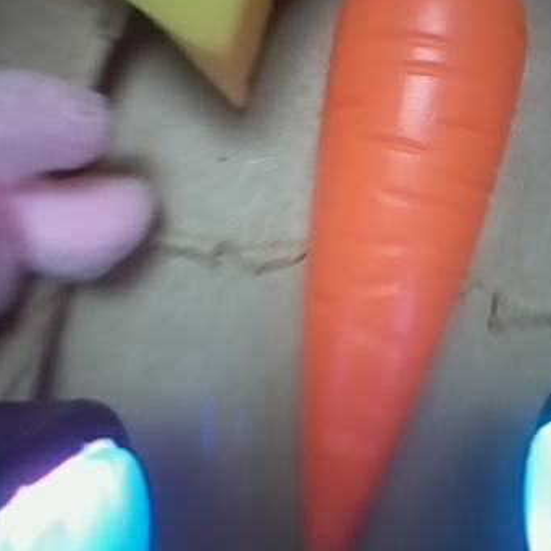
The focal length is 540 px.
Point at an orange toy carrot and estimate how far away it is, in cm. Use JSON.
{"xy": [432, 26], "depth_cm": 7.2}
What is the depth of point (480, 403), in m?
0.093
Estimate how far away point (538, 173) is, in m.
0.093
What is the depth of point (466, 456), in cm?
9.2
